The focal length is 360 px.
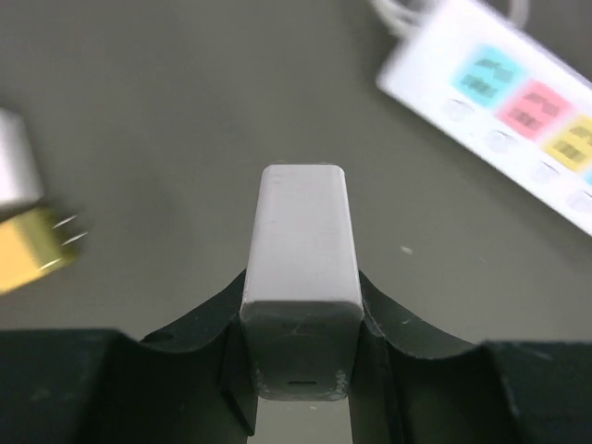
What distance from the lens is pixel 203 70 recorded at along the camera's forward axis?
0.275 m

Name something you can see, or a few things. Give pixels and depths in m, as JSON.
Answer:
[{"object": "white plug", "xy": [301, 231], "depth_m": 0.111}, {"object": "power strip", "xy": [504, 106], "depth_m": 0.253}]

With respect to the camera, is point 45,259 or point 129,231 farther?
point 129,231

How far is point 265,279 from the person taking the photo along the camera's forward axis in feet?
0.318

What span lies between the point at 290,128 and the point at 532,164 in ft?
0.619

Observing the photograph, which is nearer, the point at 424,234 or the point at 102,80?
the point at 102,80

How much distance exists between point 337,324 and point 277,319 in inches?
0.61

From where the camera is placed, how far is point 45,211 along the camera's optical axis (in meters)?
0.256

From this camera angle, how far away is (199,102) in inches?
10.85

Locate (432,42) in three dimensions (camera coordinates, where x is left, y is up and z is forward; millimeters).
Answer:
(-88, 120, 239)

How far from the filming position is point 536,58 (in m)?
0.229

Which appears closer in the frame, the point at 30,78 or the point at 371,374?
the point at 371,374

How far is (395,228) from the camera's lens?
1.025 ft

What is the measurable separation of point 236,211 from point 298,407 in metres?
0.173

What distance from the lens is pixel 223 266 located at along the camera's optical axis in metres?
0.285

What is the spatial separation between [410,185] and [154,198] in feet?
0.688

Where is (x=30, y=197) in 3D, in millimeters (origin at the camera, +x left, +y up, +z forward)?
(189, 18, 249)

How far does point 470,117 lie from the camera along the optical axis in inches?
10.36
